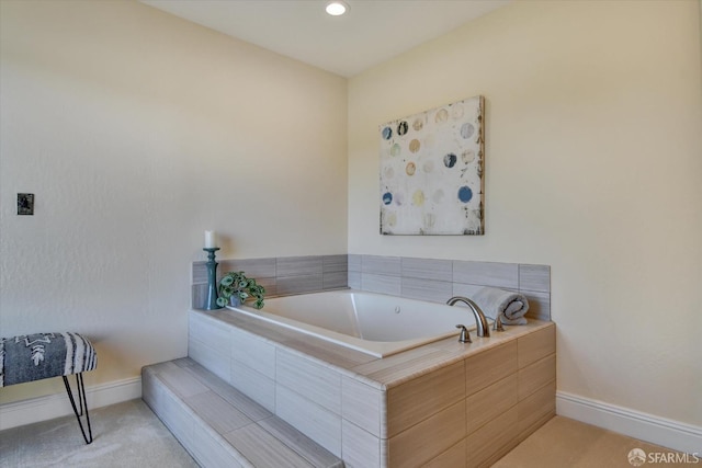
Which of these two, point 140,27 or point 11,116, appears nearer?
point 11,116

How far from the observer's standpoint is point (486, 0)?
227 cm

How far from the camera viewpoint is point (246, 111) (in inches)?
110

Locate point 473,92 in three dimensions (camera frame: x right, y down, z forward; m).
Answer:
(0.82, -0.94, 2.48)

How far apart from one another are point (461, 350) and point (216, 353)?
140 cm

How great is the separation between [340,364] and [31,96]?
2131 mm

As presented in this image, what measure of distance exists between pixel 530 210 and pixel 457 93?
0.96m

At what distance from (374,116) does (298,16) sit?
1017 mm

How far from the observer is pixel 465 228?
2.47 m

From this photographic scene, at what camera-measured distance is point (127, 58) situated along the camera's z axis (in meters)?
2.29

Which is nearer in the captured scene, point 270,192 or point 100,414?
point 100,414

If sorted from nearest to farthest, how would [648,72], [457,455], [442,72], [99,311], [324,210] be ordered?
[457,455] < [648,72] < [99,311] < [442,72] < [324,210]

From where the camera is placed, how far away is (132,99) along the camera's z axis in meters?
2.30

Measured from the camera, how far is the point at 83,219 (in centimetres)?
212

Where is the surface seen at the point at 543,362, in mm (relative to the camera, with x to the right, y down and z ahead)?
(1030, 686, 1992)

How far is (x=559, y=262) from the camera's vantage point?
82.0 inches

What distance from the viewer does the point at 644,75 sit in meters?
1.81

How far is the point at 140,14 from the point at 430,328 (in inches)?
107

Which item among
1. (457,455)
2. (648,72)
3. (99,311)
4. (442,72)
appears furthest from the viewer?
(442,72)

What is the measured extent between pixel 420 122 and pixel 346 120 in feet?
3.02

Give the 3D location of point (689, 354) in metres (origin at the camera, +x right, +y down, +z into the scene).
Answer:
(1.53, 0.55, 1.69)

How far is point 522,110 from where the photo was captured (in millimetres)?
2242
